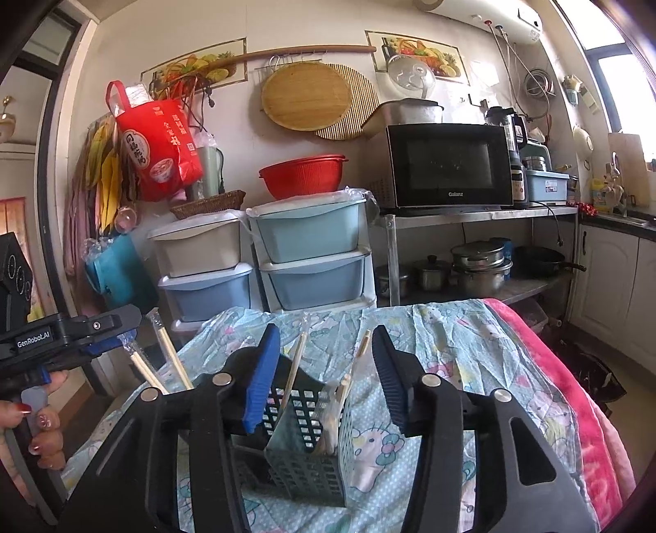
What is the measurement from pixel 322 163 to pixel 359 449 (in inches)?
26.87

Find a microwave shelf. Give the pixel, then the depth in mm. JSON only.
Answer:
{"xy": [471, 219], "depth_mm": 702}

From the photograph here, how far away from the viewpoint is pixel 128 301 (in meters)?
0.831

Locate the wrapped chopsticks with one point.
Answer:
(173, 355)

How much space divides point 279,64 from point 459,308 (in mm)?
1172

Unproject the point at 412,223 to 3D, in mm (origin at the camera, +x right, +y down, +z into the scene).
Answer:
(246, -131, 680)

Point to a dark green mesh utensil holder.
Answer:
(304,463)

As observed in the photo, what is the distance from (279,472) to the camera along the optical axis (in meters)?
0.167

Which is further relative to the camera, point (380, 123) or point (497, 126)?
point (380, 123)

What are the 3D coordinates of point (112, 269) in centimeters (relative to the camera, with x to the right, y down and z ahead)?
(-84.4, 0.0, 73.4)

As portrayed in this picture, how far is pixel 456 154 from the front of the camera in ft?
2.007

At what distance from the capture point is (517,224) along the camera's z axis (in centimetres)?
115.7

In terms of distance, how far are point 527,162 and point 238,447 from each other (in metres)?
1.410

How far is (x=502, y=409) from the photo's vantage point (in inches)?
2.12

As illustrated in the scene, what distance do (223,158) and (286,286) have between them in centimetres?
62.4

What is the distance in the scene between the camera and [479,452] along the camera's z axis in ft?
0.170

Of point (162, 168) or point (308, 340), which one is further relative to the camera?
point (162, 168)

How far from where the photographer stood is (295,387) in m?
0.221

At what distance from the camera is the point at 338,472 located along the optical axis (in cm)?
15.5
